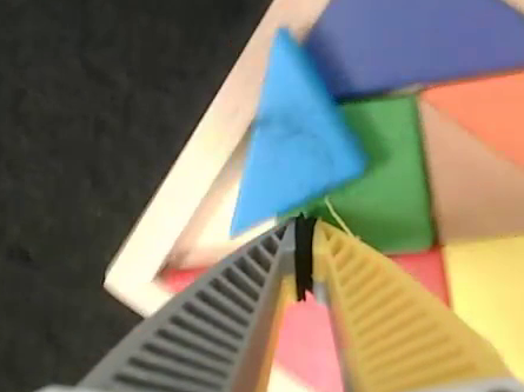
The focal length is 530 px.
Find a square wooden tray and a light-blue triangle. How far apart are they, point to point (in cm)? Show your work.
Square wooden tray: pixel (184, 225), depth ≈ 13.3 cm
Light-blue triangle: pixel (304, 137), depth ≈ 12.0 cm
Offset in the image plane ≈ 3.7 cm
Depth offset = 13.3 - 12.0 = 1.3 cm
Distance = √(offset in the image plane² + depth offset²) = √(3.7² + 1.3²) = 3.9 cm
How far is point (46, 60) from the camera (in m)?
0.133
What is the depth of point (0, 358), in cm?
15.1
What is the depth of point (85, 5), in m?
0.131
